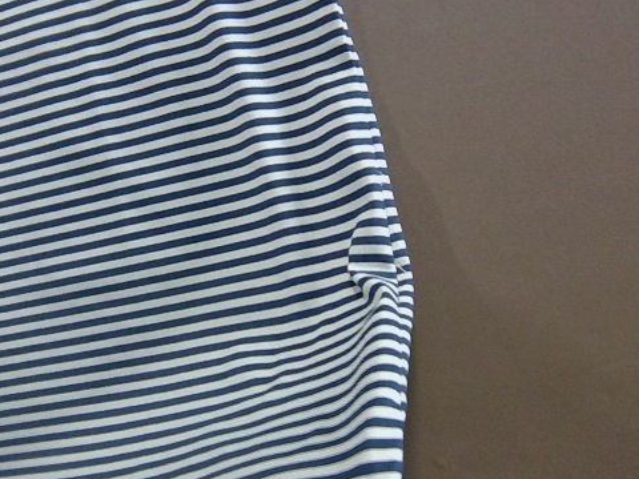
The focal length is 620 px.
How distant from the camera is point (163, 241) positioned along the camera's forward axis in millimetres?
250

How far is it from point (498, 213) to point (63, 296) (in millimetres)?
179

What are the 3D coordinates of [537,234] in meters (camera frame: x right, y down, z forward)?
(0.080, -0.002, 0.228)

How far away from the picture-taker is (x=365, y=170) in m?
0.232

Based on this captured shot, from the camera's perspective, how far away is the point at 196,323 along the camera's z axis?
246mm

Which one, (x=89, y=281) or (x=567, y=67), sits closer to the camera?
(x=567, y=67)

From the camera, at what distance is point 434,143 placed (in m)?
0.235

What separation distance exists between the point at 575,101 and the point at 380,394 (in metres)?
0.128

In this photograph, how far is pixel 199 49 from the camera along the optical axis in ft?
0.825

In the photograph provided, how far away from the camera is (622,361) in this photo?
22.2 cm

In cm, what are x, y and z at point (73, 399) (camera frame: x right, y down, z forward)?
(-10.1, 6.6, 25.0)

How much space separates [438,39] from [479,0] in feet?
0.067

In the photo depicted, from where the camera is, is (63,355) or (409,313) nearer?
(409,313)

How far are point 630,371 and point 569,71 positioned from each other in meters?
0.112

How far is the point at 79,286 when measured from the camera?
0.838 ft

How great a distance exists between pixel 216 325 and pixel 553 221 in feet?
0.442

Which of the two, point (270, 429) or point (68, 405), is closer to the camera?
point (270, 429)

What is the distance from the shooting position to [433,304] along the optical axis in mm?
232

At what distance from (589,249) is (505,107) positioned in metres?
0.061

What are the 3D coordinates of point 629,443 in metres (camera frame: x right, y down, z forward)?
(0.112, 0.074, 0.220)

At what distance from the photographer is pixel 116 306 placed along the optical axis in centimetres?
25.2
